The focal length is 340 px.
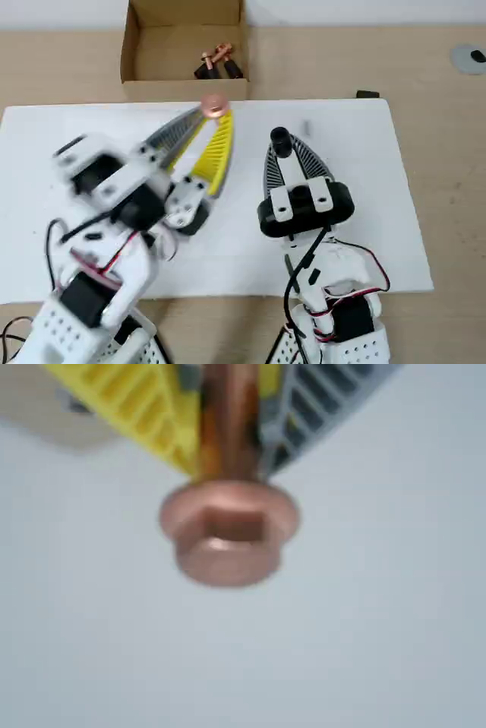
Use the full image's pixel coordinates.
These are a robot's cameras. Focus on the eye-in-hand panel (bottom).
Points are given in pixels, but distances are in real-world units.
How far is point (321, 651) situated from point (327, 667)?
25 mm

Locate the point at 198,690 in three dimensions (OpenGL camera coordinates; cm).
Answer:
(-5.9, -19.4, -46.2)

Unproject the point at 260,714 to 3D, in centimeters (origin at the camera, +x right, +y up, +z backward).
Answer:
(2.4, -22.7, -46.6)

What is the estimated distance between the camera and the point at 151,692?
0.460 m

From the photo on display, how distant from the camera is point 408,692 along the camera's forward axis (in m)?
0.456

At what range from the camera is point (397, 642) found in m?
0.443

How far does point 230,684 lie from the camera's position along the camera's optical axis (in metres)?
0.461

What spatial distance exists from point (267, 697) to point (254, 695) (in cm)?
1.7

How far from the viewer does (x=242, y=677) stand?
460 mm

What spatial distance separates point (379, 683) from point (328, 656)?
0.077 meters

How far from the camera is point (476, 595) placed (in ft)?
1.405

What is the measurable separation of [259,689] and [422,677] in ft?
0.701

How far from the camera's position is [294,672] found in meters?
0.457

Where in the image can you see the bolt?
(228,535)

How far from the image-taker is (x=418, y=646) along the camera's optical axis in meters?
0.444
